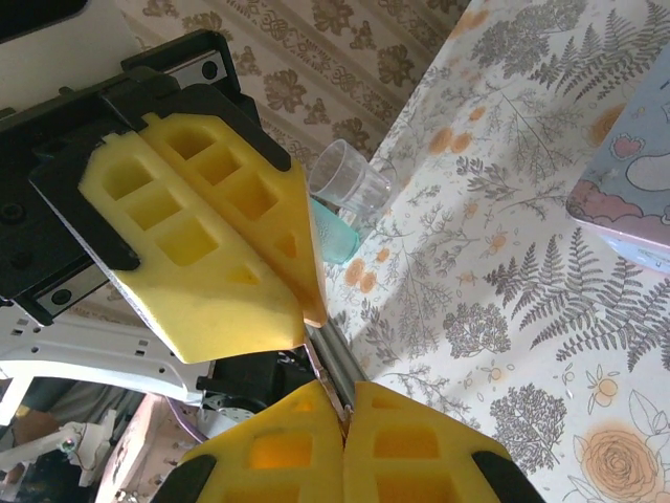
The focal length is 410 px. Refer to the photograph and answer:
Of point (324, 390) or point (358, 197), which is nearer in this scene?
point (324, 390)

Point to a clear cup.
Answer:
(351, 189)

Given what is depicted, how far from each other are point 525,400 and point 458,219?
19.8 centimetres

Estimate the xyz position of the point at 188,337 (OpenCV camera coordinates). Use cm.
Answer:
(-3.4, 2.0, 9.3)

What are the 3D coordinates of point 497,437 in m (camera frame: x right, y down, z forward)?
(0.118, 0.138, 0.300)

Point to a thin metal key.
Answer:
[327,371]

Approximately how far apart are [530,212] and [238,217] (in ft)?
1.091

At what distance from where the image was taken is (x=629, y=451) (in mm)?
235

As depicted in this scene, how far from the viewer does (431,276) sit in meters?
0.430

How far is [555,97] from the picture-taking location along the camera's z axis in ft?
1.295

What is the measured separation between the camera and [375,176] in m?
0.561

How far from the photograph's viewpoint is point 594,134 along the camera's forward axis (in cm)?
34.2

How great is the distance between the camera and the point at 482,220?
0.405 m

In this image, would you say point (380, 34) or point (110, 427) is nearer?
point (380, 34)

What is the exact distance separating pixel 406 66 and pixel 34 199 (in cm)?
69.5

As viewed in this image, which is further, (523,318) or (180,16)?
(180,16)

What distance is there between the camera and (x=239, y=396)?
0.393 m

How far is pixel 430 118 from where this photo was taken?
22.09 inches

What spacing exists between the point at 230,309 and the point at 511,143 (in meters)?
0.407
